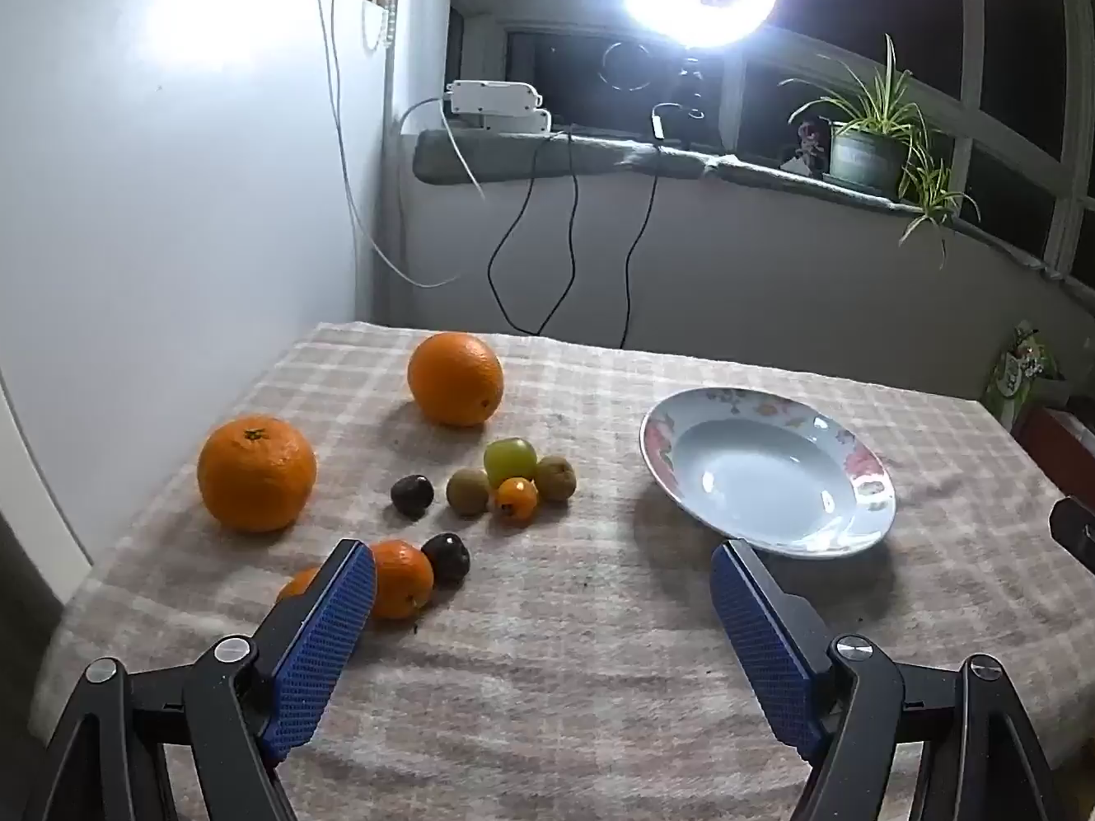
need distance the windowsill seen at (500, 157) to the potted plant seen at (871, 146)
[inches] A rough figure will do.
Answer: 24
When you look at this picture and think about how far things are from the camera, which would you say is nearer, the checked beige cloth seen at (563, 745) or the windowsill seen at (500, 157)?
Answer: checked beige cloth
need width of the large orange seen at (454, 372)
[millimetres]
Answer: 68
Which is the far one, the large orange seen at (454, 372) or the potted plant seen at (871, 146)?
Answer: potted plant
